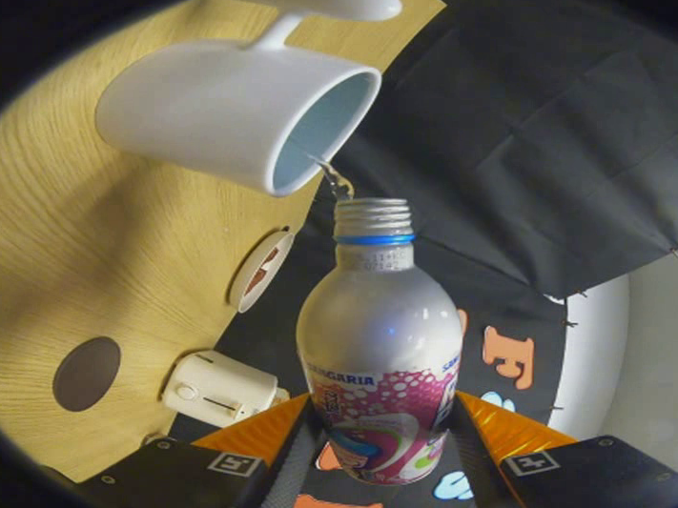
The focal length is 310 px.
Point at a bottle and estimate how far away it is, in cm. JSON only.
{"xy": [379, 327], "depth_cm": 9.6}
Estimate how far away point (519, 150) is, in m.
0.67
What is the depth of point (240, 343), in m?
0.76
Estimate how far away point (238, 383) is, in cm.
46.5
